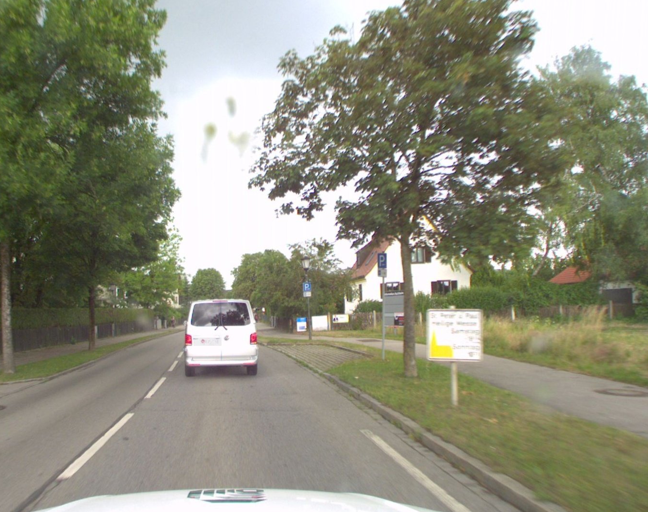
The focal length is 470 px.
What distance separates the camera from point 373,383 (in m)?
9.28

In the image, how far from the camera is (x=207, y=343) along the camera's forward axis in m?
10.6

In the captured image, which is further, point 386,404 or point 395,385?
point 395,385

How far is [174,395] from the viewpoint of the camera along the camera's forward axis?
855cm

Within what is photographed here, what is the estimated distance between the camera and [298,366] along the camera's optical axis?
13.7 m

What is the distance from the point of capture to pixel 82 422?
614 cm

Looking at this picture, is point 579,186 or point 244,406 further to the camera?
point 579,186

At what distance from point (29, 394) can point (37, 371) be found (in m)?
4.01

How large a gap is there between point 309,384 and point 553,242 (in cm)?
2569

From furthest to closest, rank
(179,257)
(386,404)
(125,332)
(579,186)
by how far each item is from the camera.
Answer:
(179,257) → (125,332) → (579,186) → (386,404)

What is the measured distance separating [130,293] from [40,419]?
45751 mm

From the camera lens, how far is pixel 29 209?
9.42 m

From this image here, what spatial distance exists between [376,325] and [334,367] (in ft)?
58.5

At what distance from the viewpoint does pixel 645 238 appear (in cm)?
3002

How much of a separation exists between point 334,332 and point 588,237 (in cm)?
1645

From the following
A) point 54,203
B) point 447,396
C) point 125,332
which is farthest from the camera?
point 125,332

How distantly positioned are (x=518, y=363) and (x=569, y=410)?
579 centimetres

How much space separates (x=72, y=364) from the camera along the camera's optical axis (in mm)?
14032

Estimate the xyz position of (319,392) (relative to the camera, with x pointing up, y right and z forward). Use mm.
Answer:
(-2629, -151, 9064)

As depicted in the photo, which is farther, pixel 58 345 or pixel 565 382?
pixel 58 345

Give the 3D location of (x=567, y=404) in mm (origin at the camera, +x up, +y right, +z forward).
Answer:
(-2282, 3567, 7915)

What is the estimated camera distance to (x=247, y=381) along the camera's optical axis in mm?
10444

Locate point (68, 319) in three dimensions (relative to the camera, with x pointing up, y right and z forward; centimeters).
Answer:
(-353, -1498, 2464)
